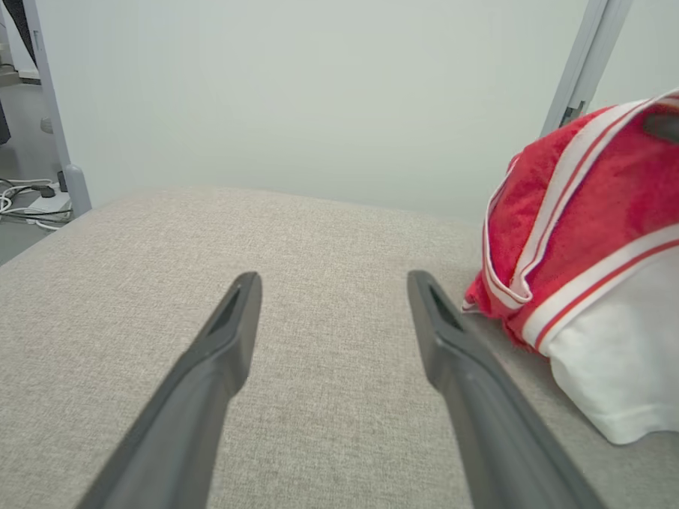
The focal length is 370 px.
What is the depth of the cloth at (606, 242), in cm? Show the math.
Physical size: about 18.4 cm
Opposite edges: (594, 424), (616, 106)
Apparent size = sqrt((616 - 594)^2 + (424 - 106)^2) = 319 px
Distance = focal length * physical size / apparent size = 370 * 18.4 / 319 = 21.3 cm
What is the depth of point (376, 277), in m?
0.324
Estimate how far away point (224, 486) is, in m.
0.176
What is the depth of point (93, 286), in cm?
28.6
